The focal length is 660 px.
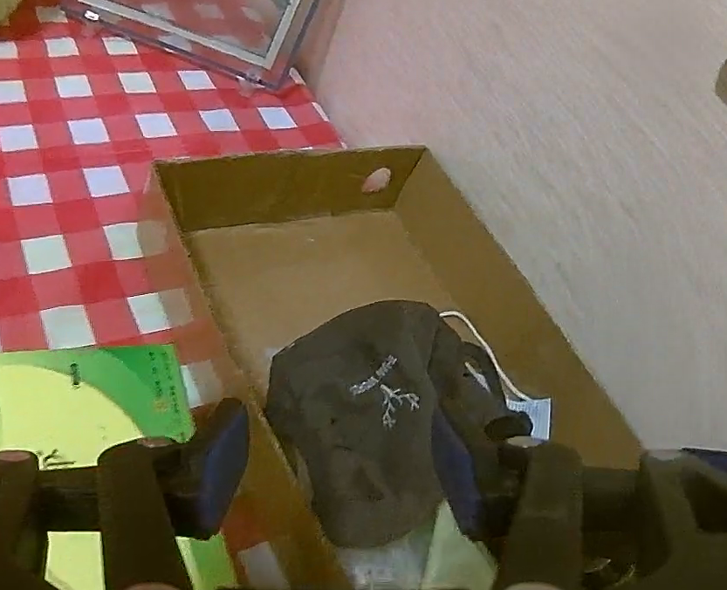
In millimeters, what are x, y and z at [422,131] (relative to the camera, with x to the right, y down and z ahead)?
(46, -126, 493)

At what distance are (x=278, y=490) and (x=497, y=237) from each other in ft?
0.81

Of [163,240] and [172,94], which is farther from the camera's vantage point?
[172,94]

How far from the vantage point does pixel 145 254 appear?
0.39 m

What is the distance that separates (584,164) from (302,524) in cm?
26.6

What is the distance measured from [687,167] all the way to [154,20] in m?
0.44

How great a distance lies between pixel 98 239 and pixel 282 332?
0.430ft

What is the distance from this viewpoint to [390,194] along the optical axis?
499 millimetres

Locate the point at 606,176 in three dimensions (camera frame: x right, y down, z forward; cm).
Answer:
(14.7, -7.0, 37.0)

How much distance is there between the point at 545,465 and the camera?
0.303ft

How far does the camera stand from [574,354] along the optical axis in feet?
1.31

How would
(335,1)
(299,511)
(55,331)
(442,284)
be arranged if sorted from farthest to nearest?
(335,1) → (442,284) → (55,331) → (299,511)

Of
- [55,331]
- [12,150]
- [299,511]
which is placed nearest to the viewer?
[299,511]

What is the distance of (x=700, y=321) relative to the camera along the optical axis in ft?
1.09

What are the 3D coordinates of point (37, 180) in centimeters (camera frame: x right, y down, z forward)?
(-21.9, -7.5, 39.4)

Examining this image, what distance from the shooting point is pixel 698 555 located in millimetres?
63

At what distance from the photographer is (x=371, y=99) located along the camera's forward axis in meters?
0.53

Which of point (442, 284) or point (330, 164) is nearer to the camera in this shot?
point (330, 164)

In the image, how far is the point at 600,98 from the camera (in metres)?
0.36

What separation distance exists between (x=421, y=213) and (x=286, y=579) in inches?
11.36

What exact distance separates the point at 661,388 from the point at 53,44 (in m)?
0.53

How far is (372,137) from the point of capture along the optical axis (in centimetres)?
54.1

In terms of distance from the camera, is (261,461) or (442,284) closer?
(261,461)
